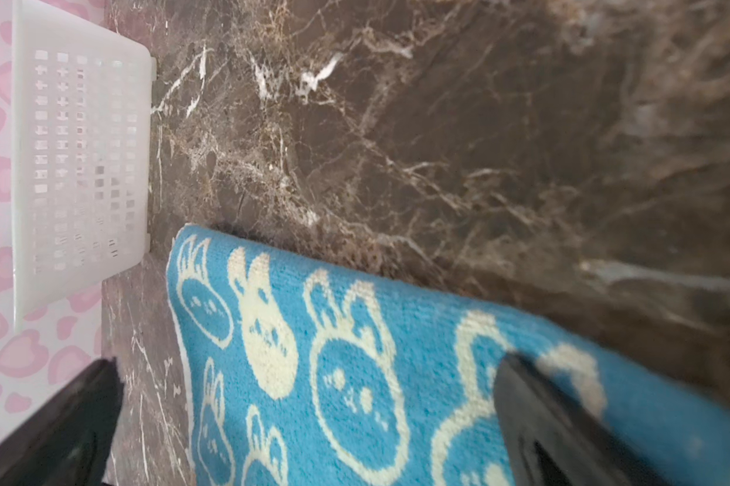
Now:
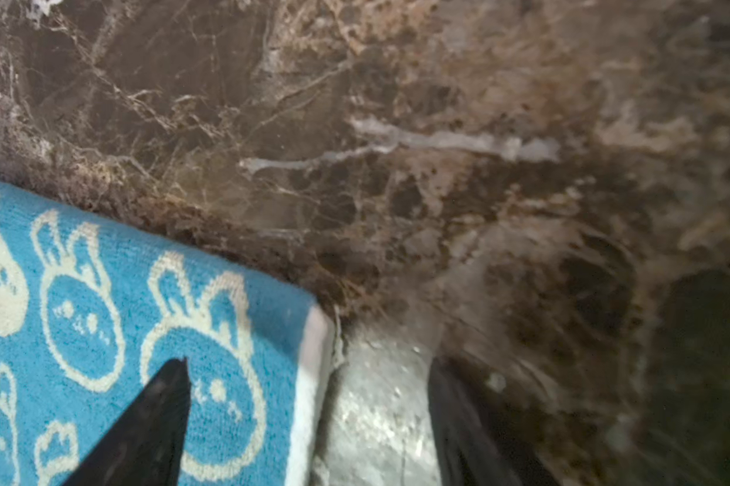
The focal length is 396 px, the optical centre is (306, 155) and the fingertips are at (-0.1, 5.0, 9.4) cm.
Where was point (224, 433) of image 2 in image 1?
out of view
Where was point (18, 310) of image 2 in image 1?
[288, 373]
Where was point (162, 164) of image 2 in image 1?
[451, 252]
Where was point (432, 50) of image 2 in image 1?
out of view
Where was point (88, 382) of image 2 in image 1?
[364, 471]
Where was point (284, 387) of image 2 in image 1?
out of view
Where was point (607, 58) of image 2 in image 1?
out of view
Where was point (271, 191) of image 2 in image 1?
[649, 315]
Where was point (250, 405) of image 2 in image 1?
out of view
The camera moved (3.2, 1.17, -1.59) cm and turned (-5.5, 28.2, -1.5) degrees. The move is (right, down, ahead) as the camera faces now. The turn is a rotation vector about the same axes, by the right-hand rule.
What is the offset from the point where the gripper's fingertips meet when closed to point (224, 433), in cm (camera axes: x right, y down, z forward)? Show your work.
Match in image 1: out of view, so can't triangulate
Depth ≈ 12.0 cm
Right of the camera ≈ -2.5 cm
Down from the camera ≈ 7.9 cm
Offset = (right, down, depth) − fingertips = (-2.5, 7.9, 12.0) − (-0.1, 5.0, 9.4) = (-2.4, 2.9, 2.6) cm
Between the fingers? no
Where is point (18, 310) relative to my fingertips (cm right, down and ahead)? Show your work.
Match in image 1: (288, 373)
Lens distortion: small
Corrected for the turn = (288, 373) rotated by (5.5, -28.2, 1.5) degrees = (70, 352)
Shift in x = 70 − 18 = 52 px
Pixels from centre = 70 − 306 = -236 px
Depth = (focal length × move right − pixels from centre × move ahead) ÷ shift = (396 × 3.2 − (-236) × (-1.59)) ÷ 52 = (1267.2 − 375.24) ÷ 52 = 891.96 ÷ 52 = 17.2 cm
Right of the camera ≈ -12.6 cm
Down from the camera ≈ 6.3 cm
Offset = (right, down, depth) − fingertips = (-12.6, 6.3, 17.2) − (-0.1, 5.0, 9.4) = (-12.5, 1.3, 7.8) cm
Between the fingers? no
